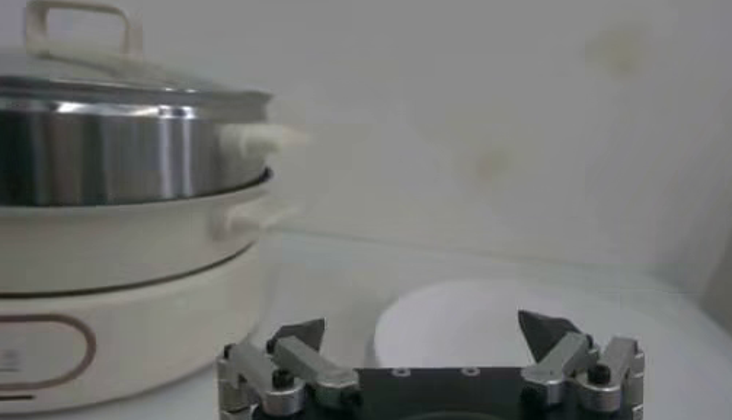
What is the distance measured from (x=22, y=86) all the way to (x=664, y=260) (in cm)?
78.4

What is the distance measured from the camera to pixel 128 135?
12.25 inches

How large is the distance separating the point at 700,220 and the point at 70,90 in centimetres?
78.0

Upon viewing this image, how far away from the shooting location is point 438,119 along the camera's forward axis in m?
0.699

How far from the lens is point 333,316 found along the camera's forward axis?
0.509m

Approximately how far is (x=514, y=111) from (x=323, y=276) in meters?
0.358

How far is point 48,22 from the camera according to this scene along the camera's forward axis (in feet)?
2.491

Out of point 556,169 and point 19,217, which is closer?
point 19,217

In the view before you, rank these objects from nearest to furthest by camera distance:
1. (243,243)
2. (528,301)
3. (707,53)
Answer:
(243,243) < (528,301) < (707,53)

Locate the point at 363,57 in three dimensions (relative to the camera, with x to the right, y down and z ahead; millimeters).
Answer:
(-3, -220, 696)

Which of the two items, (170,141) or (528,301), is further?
(528,301)

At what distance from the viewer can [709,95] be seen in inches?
25.16

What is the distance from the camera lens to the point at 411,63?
688 millimetres

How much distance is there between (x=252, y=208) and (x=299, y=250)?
1.049 ft

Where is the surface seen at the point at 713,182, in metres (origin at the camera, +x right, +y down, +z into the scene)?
(0.512, -0.041, 0.664)

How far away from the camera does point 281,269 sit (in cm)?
62.5

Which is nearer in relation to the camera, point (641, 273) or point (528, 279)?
point (528, 279)

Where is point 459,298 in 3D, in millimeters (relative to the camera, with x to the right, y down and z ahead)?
(103, 98, 521)

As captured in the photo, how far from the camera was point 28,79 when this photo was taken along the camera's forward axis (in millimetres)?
285

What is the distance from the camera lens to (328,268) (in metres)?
0.633

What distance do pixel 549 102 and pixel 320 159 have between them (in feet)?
1.135

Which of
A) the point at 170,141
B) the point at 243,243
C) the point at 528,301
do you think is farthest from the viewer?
the point at 528,301

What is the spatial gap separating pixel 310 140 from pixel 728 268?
66.7cm
